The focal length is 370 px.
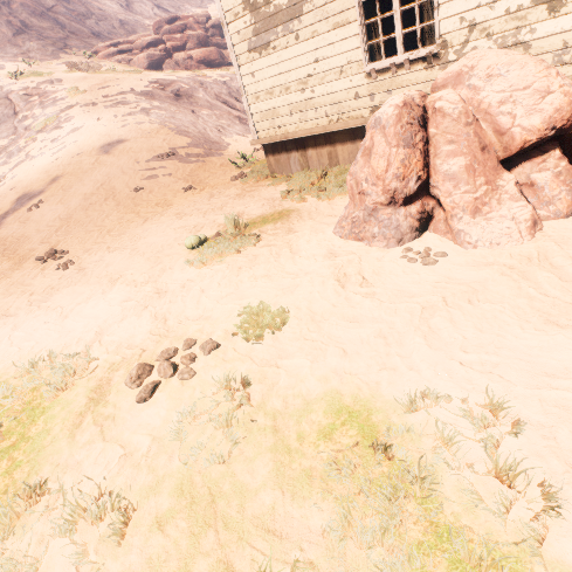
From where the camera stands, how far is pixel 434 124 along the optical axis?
457 cm

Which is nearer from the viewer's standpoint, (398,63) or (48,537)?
(48,537)

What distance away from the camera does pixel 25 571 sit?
6.95 feet

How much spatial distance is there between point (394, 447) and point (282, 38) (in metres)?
8.57

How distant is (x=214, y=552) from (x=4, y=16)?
45723mm

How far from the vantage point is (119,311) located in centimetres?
514

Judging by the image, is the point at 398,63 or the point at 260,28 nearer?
the point at 398,63

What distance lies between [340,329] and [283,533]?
1.83 m

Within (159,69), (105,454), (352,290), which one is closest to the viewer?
(105,454)

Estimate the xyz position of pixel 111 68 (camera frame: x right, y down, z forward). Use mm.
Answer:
(-13082, -16260, 27935)

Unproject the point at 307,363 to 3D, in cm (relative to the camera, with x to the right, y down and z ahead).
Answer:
(17, 66, 318)

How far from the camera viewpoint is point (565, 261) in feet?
11.6

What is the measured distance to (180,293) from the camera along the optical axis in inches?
204

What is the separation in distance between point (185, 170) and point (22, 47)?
93.5 feet

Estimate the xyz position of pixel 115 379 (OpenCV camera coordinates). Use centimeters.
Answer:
(-174, 95, 373)

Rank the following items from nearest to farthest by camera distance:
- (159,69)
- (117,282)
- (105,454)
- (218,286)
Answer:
1. (105,454)
2. (218,286)
3. (117,282)
4. (159,69)

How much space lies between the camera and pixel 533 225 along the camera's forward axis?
4.16 m

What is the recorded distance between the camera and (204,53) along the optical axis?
30649mm

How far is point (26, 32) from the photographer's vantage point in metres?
31.6

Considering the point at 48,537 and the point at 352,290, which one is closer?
the point at 48,537

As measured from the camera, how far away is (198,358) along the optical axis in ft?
12.1

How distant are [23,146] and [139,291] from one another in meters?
18.7

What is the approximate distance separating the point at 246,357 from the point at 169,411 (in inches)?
32.3
